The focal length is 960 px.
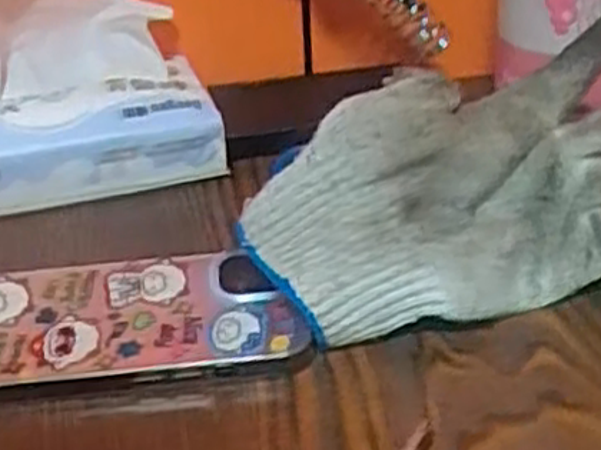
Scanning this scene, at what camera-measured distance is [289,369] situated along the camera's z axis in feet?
1.099

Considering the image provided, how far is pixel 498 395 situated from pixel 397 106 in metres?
0.109

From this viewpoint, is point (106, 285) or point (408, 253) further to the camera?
point (106, 285)

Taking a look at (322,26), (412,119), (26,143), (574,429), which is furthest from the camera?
(322,26)

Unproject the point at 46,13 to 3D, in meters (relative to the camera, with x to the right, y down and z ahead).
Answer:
(-0.118, -0.098, 0.445)

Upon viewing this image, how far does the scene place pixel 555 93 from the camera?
1.214 ft

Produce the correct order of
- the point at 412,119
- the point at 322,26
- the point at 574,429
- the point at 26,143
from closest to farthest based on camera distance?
the point at 574,429
the point at 412,119
the point at 26,143
the point at 322,26

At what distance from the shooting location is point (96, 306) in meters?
0.359

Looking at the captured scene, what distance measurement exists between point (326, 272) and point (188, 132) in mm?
128

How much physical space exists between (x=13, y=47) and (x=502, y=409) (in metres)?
0.274

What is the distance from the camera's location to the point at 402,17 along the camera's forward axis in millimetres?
467

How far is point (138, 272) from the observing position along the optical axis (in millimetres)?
379

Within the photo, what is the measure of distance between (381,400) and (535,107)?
0.128 m

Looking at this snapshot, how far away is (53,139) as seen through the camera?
0.417m

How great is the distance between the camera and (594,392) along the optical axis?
12.64 inches

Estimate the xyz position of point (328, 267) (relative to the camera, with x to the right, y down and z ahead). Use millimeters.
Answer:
(10, 15, 336)

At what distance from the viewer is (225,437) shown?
0.318m

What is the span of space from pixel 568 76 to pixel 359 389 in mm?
150

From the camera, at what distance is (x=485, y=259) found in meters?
0.344

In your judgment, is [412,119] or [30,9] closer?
[412,119]

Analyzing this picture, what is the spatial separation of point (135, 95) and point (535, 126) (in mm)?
180

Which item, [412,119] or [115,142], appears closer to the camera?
[412,119]

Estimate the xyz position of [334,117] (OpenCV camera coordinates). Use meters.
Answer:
(0.012, -0.038, 0.341)
